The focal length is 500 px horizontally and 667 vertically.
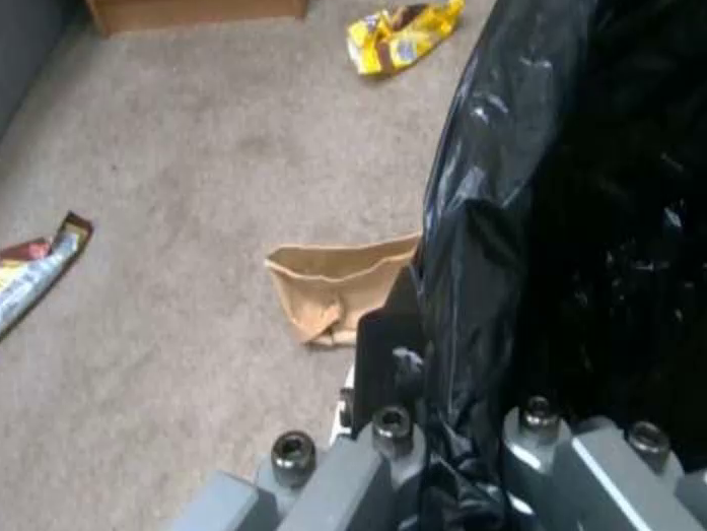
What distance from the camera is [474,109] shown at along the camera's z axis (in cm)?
11.8

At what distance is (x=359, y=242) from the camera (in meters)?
0.571

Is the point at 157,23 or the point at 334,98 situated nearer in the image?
the point at 334,98

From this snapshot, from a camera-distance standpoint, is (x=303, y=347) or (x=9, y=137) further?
(x=9, y=137)

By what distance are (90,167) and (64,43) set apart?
32.2 cm

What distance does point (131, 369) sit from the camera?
53.3 centimetres

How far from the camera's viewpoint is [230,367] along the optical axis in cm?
51.3

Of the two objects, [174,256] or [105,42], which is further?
[105,42]

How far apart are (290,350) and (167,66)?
1.721ft

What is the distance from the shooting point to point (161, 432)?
487 millimetres

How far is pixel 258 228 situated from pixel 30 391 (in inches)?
11.09

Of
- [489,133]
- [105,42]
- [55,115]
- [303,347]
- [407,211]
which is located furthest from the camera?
[105,42]

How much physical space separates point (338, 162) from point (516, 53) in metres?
0.539

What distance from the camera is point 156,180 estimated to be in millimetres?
692

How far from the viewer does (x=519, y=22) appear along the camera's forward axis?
0.120 metres

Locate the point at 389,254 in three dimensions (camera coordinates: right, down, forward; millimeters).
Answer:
(34, -8, 480)

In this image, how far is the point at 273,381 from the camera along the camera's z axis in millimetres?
494

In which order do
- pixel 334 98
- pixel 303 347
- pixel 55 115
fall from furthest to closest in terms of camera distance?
pixel 55 115 → pixel 334 98 → pixel 303 347

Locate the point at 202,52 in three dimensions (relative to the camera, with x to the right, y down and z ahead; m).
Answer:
(-0.258, -0.271, 0.853)

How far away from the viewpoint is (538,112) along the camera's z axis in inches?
4.47

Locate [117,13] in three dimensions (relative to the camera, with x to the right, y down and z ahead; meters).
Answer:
(-0.432, -0.344, 0.916)

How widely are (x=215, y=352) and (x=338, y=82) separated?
371 mm
